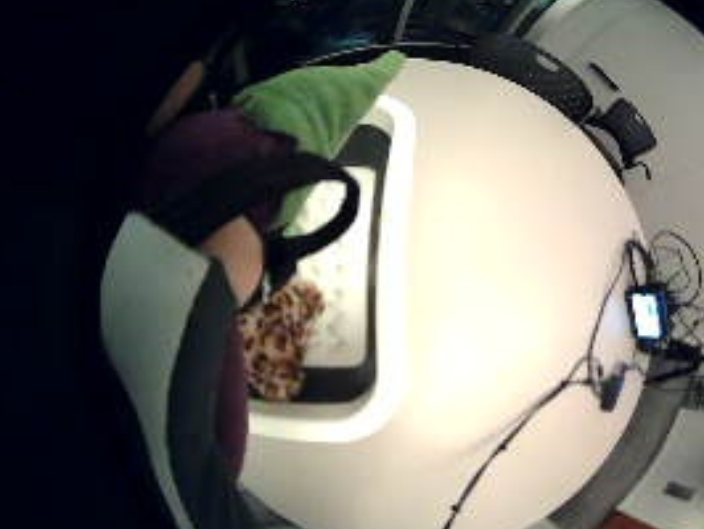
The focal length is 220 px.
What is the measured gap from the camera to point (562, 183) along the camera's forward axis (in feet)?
0.853

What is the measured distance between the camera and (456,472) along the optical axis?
18.5 centimetres

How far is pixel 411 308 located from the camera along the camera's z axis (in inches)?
9.61

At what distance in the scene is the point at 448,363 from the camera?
22.3cm

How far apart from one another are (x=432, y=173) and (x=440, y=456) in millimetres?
401

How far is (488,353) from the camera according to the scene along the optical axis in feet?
0.714

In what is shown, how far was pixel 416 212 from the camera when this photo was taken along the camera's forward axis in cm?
26.8

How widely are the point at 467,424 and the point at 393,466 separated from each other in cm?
12.0

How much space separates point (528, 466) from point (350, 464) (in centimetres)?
30.0

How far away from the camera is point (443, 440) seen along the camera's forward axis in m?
0.202

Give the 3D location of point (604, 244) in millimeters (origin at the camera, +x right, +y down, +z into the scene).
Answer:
(496, -65, 221)

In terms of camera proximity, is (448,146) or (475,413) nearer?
(475,413)

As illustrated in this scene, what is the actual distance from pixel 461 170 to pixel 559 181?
0.748 feet

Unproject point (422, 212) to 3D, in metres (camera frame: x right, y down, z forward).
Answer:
(0.087, -0.068, 0.267)

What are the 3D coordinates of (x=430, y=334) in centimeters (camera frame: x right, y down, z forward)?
(8.8, 8.3, 23.3)

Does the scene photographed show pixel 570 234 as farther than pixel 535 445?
Yes

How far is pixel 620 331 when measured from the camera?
0.568 feet

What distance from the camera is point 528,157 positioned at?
10.85 inches

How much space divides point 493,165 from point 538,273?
0.193 metres

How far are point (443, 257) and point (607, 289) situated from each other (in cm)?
37.4
